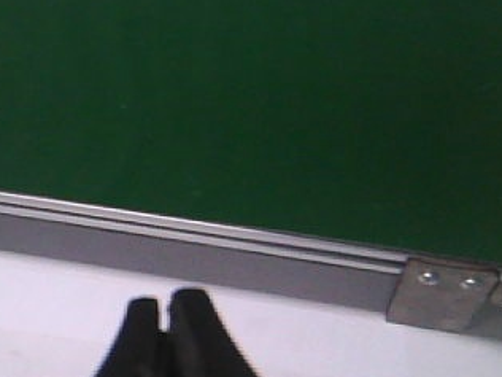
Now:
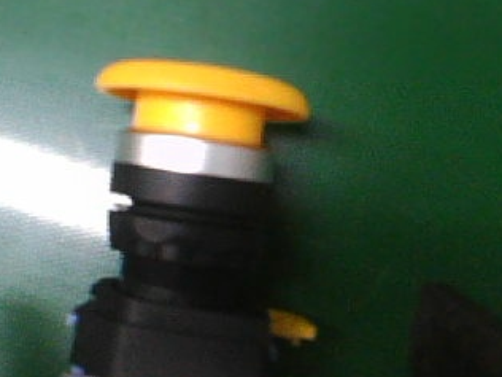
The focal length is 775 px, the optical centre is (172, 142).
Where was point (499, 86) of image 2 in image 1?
[265, 5]
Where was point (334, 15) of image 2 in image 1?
out of view
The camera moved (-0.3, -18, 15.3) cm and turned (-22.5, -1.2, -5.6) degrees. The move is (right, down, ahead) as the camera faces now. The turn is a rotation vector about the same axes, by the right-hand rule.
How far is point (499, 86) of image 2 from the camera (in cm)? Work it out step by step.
In image 1: (265, 5)
Lens distortion: small
Without the rotation = (265, 5) rotated by (22.5, 1.2, 5.6) degrees = (330, -339)
Parallax in y = -339 - 86 = -425 px
Pixels from centre = -339 - 142 = -481 px
Depth = (focal length * move down - pixels from centre * move ahead) / parallax = (775 * (-18) - (-481) * 15.3) / (-425) = (-13950 - (-7359.3)) / (-425) = -6590.7 / (-425) = 15.5 cm
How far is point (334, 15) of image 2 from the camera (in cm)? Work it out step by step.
In image 1: out of view, so can't triangulate
Depth by eye: about 16.1 cm
